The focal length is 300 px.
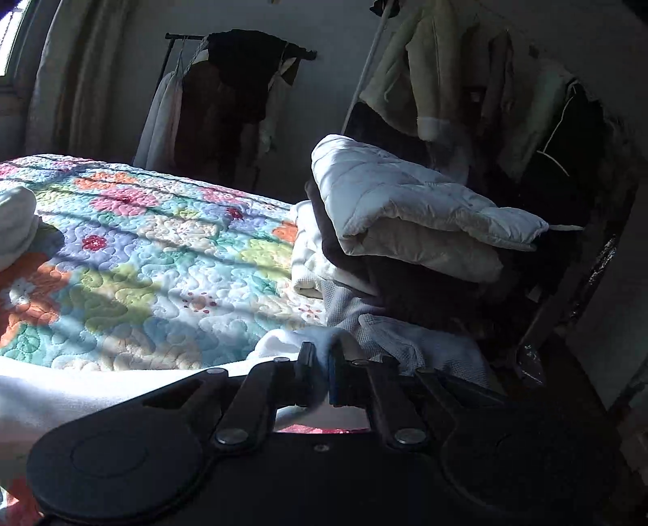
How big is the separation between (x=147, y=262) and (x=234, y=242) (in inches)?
6.99

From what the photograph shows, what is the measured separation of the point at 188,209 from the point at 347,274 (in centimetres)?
39.1

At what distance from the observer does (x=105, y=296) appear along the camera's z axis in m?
0.295

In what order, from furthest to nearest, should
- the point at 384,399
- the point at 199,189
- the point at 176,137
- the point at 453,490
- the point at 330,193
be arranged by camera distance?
the point at 176,137, the point at 199,189, the point at 330,193, the point at 384,399, the point at 453,490

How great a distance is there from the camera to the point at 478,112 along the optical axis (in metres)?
0.808

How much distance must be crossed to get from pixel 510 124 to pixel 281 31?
1.064 m

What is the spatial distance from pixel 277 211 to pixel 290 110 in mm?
589

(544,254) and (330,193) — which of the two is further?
(544,254)

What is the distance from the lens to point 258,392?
3.01 inches

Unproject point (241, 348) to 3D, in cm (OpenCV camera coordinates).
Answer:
(-8.4, 7.1, 30.9)

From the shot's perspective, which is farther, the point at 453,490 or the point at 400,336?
the point at 400,336

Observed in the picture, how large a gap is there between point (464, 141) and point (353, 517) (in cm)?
114.8

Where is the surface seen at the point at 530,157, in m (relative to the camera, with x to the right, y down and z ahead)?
(0.818, -0.484, 0.893)

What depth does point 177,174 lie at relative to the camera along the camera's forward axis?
1013mm

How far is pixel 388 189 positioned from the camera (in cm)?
28.6

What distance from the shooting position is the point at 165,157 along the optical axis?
94.6cm

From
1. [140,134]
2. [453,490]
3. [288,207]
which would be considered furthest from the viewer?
[140,134]

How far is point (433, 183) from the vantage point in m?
0.372

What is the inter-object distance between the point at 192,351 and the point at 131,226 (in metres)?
0.314

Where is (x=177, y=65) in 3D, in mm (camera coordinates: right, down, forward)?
(-528, -800, 811)

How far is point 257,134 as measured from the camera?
0.974 metres

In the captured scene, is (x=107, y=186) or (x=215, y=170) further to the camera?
(x=215, y=170)

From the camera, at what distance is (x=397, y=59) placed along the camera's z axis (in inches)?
29.31
